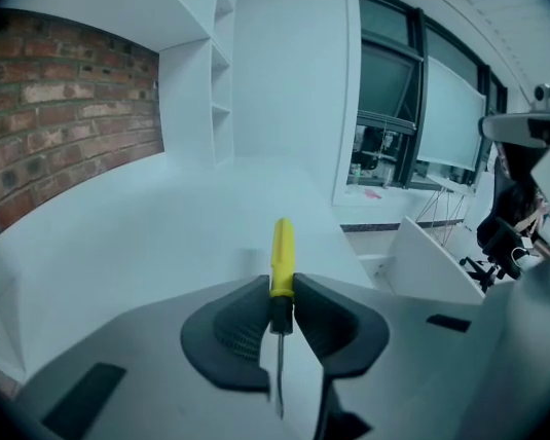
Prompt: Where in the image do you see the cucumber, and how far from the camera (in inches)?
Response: I can't see the cucumber here.

